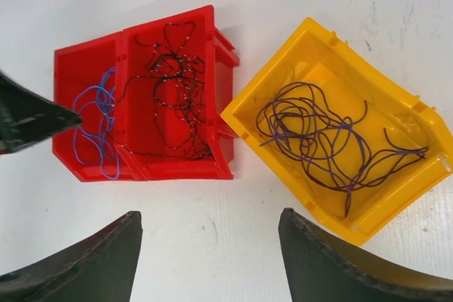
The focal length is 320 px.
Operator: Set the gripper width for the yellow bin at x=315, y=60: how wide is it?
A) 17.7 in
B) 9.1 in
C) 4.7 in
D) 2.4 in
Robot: C
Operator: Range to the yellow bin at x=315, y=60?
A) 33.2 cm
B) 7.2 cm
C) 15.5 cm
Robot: A
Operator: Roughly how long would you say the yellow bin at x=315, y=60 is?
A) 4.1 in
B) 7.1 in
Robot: B
